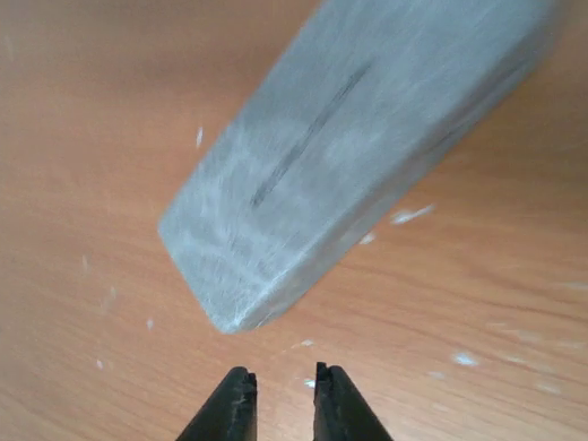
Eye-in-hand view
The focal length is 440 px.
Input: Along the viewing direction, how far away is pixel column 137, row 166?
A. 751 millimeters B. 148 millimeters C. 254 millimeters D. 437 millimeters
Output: C
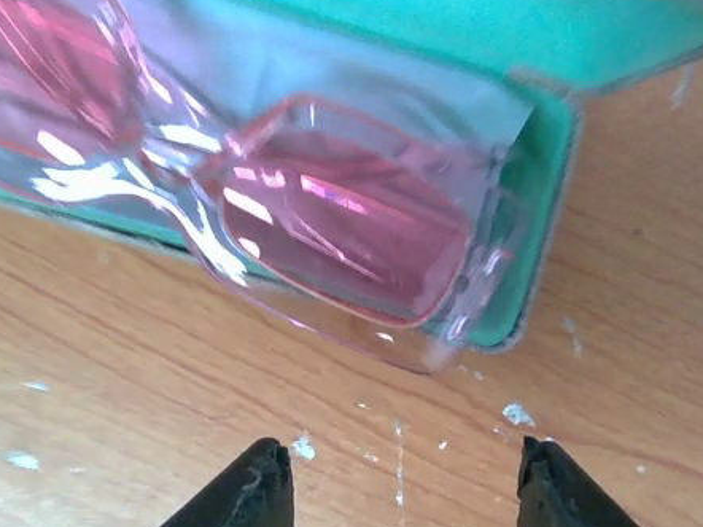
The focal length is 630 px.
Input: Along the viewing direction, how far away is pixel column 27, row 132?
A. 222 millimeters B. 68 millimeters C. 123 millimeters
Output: C
